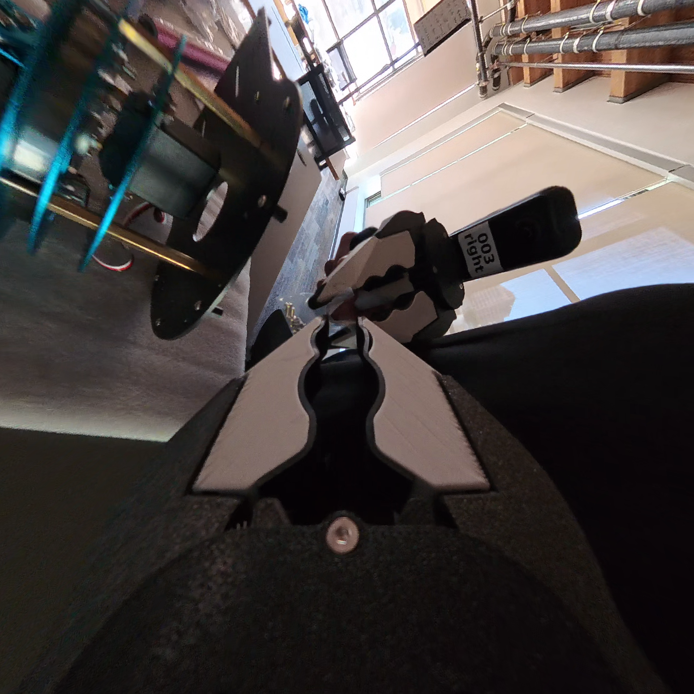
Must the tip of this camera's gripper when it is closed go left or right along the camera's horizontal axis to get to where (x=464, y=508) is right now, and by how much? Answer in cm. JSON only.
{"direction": "right", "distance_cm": 2.4}

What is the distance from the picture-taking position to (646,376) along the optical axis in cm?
19.0

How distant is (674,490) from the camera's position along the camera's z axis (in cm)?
15.8

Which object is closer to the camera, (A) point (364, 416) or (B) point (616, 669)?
(B) point (616, 669)

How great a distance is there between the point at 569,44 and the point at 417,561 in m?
4.436

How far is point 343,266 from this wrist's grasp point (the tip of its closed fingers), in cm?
3.1

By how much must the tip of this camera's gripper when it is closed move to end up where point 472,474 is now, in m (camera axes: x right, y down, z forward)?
(0.028, 0.043, -0.087)

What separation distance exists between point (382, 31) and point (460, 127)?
1968mm

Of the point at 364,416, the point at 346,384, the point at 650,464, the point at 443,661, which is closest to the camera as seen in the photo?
the point at 443,661

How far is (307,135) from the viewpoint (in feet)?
7.736

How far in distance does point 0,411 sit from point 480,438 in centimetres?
19.2

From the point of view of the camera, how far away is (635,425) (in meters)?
0.178

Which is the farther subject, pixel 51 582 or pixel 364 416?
pixel 364 416

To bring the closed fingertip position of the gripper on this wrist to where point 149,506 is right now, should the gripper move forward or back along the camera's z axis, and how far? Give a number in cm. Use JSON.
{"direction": "back", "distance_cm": 9.3}

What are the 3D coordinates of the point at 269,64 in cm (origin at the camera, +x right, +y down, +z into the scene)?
(-4.7, -17.2, 17.7)

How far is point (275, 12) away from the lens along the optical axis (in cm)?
207.2

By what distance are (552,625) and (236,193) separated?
181 millimetres

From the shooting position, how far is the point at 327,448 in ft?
0.950

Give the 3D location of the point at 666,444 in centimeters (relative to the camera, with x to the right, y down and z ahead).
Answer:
(18.3, 5.6, 16.7)

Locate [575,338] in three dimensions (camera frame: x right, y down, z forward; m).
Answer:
(0.184, -0.007, 0.234)

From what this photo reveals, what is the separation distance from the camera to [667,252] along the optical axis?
1580mm

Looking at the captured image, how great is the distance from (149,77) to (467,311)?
2.131m

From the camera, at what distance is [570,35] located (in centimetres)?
274.2

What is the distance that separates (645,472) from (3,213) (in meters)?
0.326

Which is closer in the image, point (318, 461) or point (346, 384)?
point (318, 461)

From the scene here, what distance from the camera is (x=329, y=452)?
0.286 m

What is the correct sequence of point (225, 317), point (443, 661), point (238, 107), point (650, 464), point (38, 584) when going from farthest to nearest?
point (225, 317)
point (238, 107)
point (650, 464)
point (38, 584)
point (443, 661)
